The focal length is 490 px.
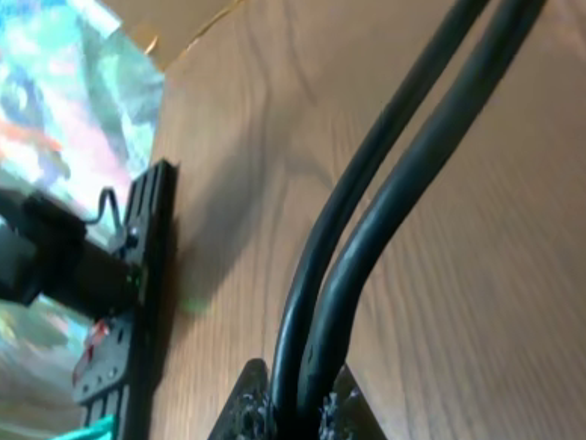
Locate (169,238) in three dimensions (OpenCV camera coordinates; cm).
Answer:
(-13.2, 1.9, 52.1)

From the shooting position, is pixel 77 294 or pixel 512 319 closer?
pixel 512 319

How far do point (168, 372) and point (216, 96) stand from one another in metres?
0.396

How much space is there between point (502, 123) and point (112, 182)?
0.926 meters

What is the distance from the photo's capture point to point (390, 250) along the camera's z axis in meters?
0.319

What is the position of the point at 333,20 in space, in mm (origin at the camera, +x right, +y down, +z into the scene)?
(46, -228, 565)

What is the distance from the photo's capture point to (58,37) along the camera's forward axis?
2.779 feet

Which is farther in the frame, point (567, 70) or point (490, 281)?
point (567, 70)

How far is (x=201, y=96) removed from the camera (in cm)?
70.1

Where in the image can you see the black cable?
[369, 215]

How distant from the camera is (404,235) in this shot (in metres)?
0.320

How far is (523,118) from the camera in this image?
12.26 inches

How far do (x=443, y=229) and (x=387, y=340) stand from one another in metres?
0.077

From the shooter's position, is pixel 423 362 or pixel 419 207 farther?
pixel 419 207

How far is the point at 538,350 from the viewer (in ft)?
0.750

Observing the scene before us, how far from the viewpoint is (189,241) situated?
19.37 inches

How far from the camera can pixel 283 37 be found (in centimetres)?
62.7

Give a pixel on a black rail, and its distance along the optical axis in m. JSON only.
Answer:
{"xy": [138, 337], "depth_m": 0.411}

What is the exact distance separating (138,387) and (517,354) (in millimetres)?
285
